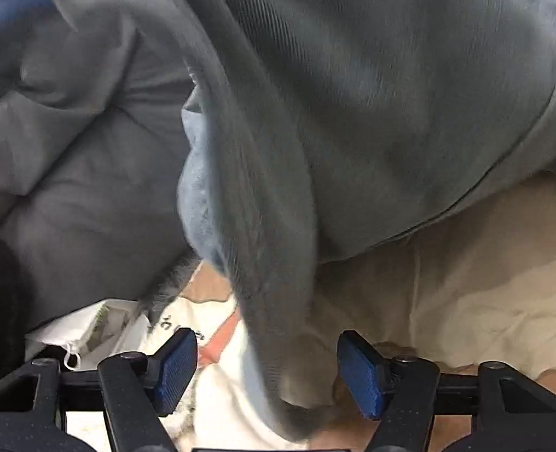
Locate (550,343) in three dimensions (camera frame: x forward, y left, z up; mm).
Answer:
(191, -157, -66)

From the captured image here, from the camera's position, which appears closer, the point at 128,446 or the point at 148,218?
the point at 128,446

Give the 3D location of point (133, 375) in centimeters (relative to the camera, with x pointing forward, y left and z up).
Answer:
(8.2, 3.2, -3.2)

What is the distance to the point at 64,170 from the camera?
0.430m

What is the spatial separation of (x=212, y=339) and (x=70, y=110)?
29.2cm

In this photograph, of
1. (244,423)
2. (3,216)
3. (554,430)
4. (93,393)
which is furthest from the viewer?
(3,216)

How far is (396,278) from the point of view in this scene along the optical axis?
0.839 ft

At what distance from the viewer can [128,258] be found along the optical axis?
477 millimetres

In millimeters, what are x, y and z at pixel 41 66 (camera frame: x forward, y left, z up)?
(369, 256, 176)

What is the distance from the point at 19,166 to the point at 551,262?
0.531 meters

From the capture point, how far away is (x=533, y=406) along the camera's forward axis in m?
0.067

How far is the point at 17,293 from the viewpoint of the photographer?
1.444ft

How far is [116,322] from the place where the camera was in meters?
0.506

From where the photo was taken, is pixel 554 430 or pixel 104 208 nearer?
pixel 554 430

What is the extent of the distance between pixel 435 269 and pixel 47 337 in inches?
18.04

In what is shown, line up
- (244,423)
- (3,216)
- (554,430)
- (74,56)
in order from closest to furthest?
(554,430) < (244,423) < (74,56) < (3,216)

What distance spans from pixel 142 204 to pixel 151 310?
0.150 m

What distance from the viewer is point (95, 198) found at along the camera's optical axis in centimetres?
43.5

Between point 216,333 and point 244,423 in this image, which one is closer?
point 244,423

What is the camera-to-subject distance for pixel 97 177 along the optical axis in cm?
43.1

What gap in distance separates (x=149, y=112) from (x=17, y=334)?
1.090 ft

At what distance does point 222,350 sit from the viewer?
367 millimetres

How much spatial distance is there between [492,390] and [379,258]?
18.2 cm
